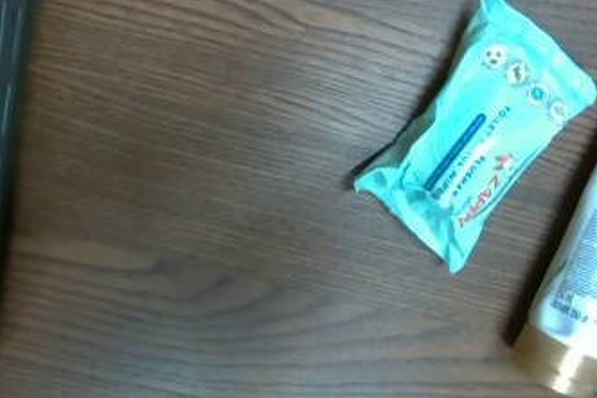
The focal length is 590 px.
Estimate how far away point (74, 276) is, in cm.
35.1
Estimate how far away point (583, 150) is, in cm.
34.0
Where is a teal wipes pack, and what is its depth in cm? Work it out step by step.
Position in the image: (516, 90)
Edges: (403, 220), (548, 37)
Apparent size = sqrt((548 - 403)^2 + (220 - 37)^2) = 233 px
True size ≈ 12.3 cm
Depth = focal length * true size / apparent size = 590 * 12.3 / 233 = 31.1 cm
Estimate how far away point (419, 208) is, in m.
0.321
